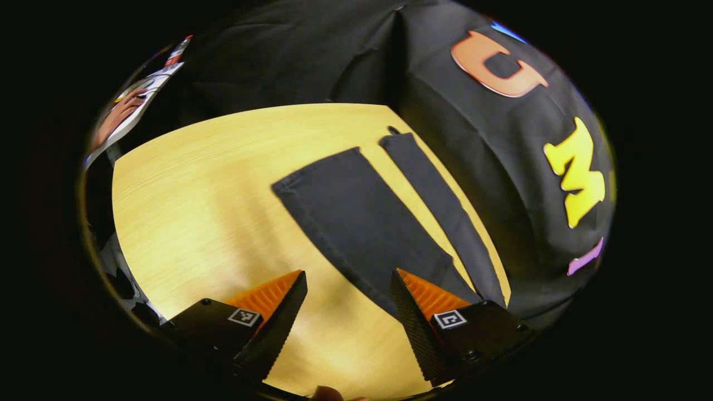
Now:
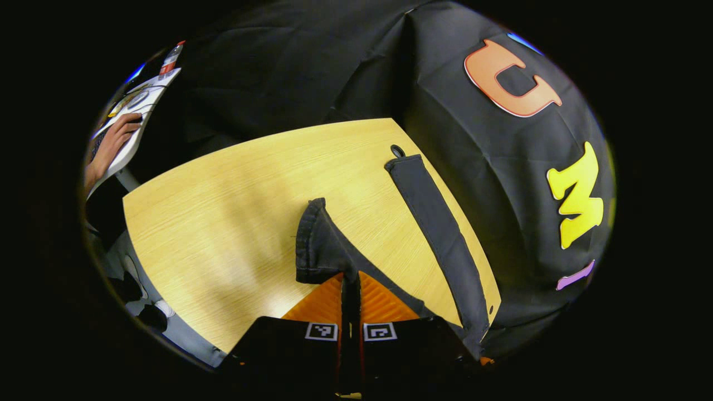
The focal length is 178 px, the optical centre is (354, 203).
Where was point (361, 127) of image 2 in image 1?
[359, 109]
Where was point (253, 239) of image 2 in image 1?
[243, 195]
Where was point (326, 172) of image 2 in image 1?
[327, 139]
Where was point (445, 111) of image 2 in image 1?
[438, 96]
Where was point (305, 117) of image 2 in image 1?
hidden
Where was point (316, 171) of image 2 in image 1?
[317, 137]
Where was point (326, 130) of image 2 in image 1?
[325, 107]
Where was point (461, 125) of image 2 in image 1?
[455, 108]
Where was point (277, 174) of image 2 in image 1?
[276, 135]
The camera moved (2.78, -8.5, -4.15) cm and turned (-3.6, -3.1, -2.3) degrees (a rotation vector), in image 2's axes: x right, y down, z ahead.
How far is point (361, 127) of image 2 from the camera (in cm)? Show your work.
Same point in image 1: (359, 109)
Lens distortion: too large to triangulate
Depth by eye: about 45.8 cm
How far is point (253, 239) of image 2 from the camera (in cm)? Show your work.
Same point in image 1: (243, 195)
Lens distortion: too large to triangulate
Depth by eye: about 22.3 cm
